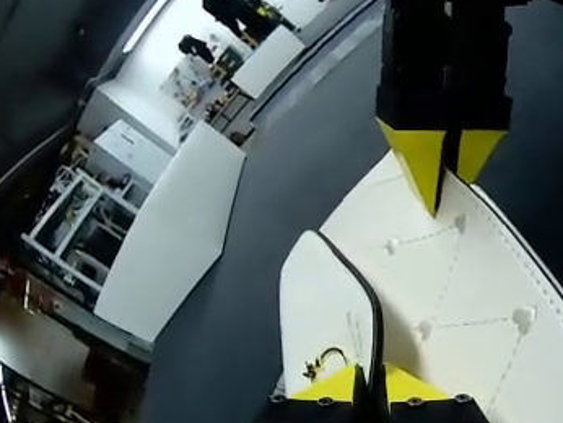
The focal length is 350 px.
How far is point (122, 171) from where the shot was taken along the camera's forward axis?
4780 mm

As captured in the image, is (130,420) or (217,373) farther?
(130,420)

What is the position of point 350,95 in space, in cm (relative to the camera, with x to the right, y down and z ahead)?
(9.7, -17.8, 49.6)

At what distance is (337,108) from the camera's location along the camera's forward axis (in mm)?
503

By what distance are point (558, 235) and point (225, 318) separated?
14.23 inches

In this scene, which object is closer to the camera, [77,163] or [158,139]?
[77,163]

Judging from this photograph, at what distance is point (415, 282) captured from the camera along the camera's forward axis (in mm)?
130

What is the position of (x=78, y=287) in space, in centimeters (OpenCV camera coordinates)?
(-196.8, 62.3, 280.9)

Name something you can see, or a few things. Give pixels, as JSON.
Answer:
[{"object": "white bag", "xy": [500, 350]}]

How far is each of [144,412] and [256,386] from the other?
39.7 cm

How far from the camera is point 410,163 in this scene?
13.3 cm

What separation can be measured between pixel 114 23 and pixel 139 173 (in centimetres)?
235.7

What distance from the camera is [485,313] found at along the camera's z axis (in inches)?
3.87

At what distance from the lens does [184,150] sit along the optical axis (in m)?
0.67

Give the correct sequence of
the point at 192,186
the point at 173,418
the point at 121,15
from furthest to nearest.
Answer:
the point at 121,15, the point at 192,186, the point at 173,418

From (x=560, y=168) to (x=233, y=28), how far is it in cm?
481.6

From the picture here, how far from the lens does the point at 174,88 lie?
18.142 ft

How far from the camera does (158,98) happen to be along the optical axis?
564.5cm
